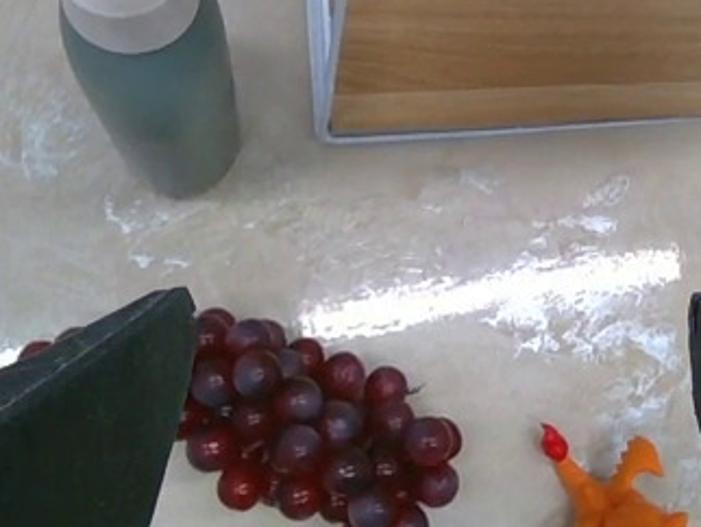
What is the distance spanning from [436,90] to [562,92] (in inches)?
2.79

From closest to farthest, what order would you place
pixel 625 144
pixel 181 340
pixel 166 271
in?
pixel 181 340 < pixel 166 271 < pixel 625 144

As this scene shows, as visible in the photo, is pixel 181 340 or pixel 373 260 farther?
pixel 373 260

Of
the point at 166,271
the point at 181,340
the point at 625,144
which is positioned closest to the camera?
the point at 181,340

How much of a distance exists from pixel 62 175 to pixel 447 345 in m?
0.21

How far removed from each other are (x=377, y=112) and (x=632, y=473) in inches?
8.72

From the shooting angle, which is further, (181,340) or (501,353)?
(501,353)

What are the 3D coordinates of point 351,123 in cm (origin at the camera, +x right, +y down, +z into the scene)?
(0.1, -7.3, 44.2)

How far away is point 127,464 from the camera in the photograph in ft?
0.42

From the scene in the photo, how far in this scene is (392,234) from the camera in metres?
0.45

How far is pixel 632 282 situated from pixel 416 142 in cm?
14.1

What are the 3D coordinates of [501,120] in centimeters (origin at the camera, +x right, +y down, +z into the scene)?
(8.1, -7.7, 44.7)

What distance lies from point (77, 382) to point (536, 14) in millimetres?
403

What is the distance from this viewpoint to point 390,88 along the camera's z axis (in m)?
0.45

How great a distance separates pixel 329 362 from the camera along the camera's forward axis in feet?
1.33

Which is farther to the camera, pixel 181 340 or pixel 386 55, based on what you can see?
pixel 386 55

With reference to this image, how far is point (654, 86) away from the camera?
17.97 inches

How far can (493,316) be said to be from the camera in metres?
0.45

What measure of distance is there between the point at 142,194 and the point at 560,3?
0.814 ft

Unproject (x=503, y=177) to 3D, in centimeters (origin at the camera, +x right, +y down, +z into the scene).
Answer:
(8.4, -4.7, 46.0)

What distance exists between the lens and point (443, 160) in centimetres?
45.9

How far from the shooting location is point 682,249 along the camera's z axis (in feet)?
1.51

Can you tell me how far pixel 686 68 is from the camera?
46.0cm
